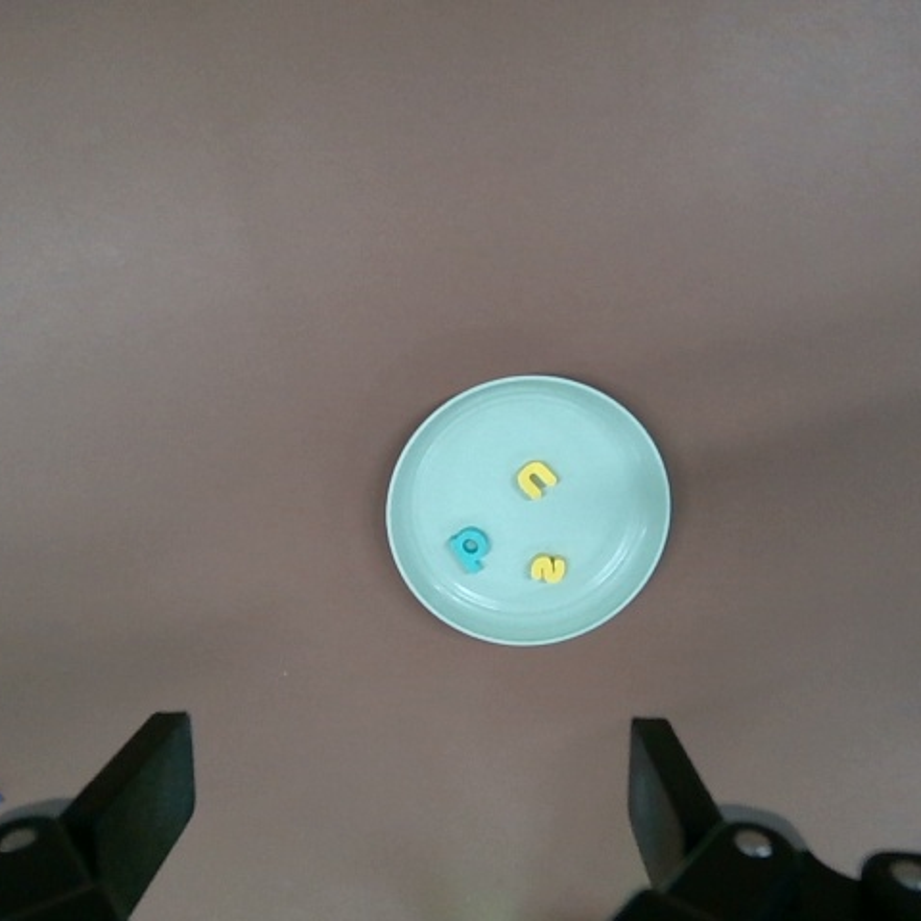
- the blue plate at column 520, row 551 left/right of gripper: Right
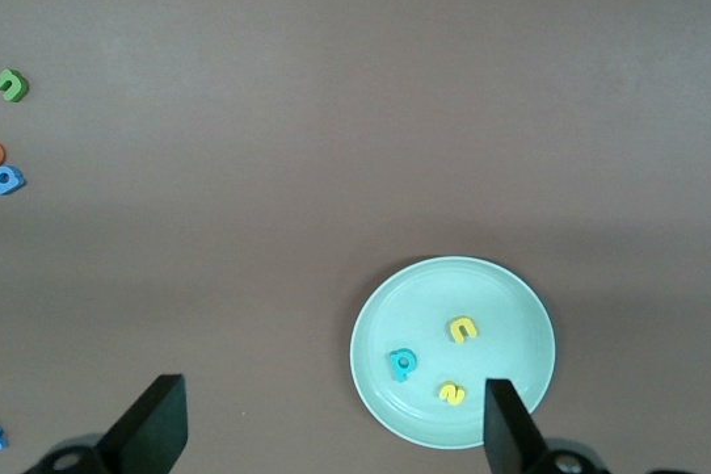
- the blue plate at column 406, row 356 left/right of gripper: Right
